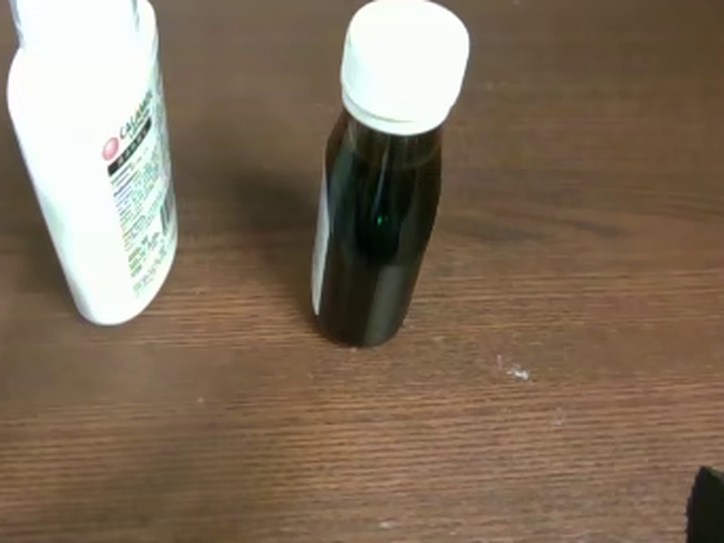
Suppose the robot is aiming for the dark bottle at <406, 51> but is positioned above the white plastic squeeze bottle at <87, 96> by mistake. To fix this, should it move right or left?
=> Right
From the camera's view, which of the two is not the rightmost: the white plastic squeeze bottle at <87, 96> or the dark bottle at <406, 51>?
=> The white plastic squeeze bottle
